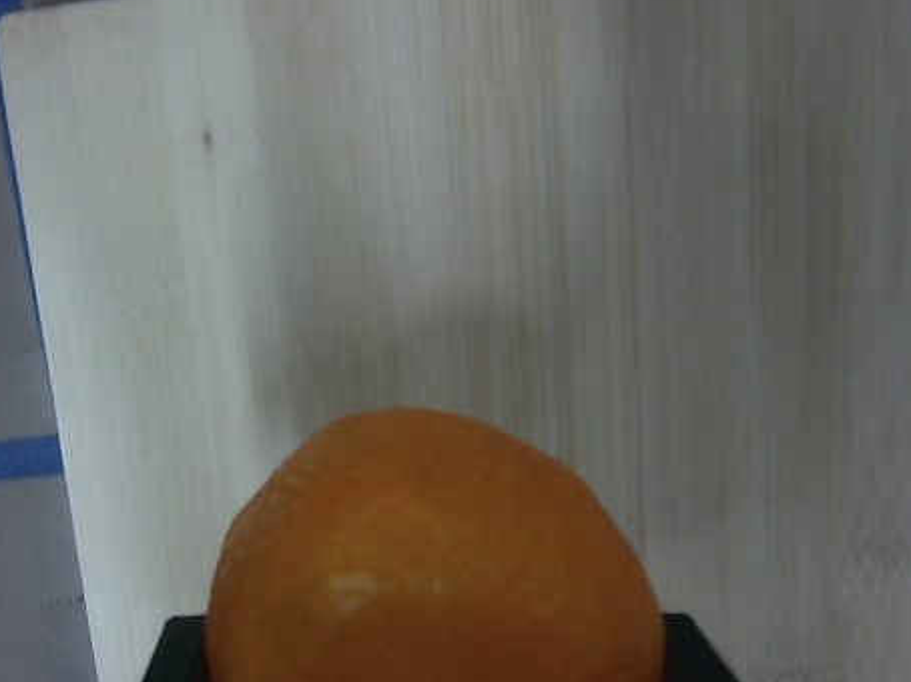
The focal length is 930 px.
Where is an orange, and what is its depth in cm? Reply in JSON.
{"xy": [436, 620], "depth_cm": 13.3}
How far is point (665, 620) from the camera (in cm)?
14.6
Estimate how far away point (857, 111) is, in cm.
17.7
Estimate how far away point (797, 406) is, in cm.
18.8
